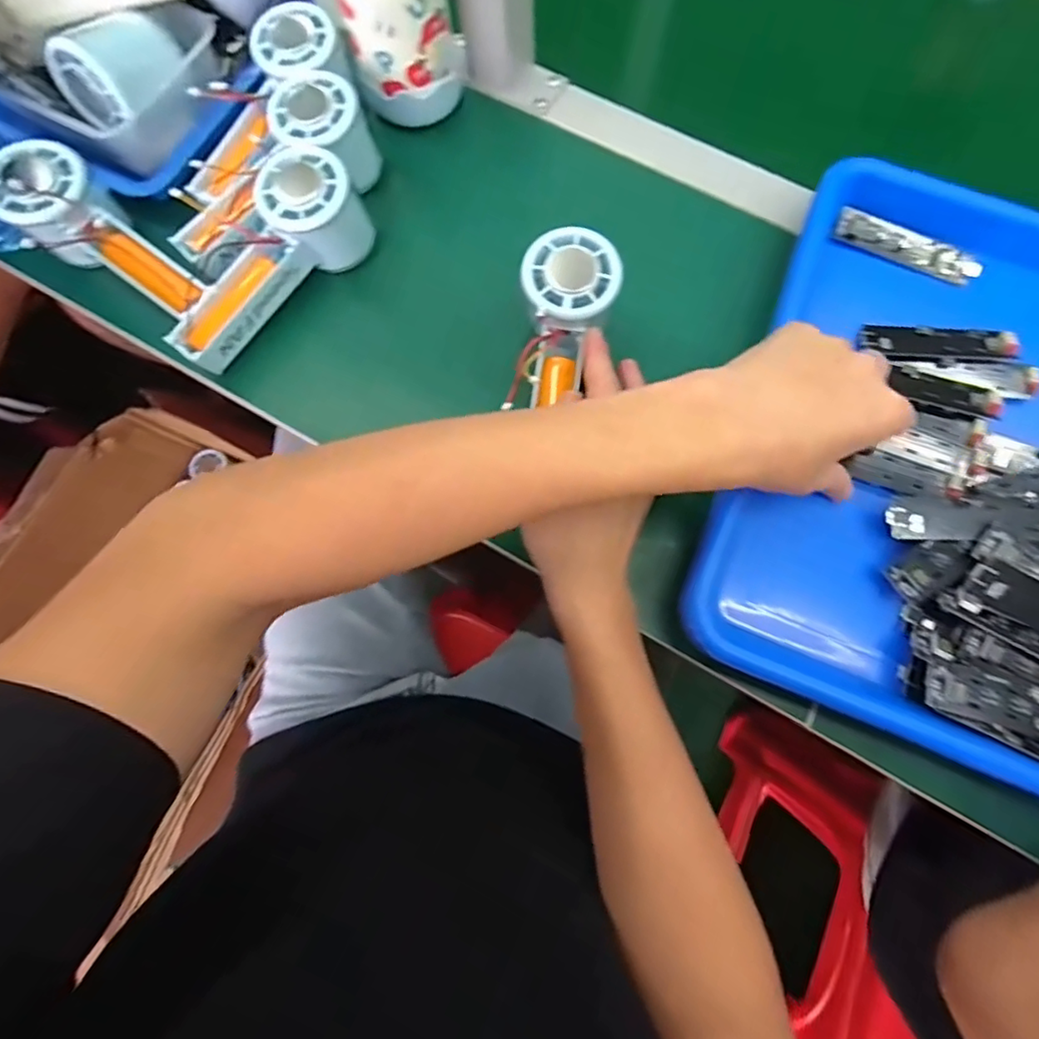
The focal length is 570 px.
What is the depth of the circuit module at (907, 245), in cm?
38.1
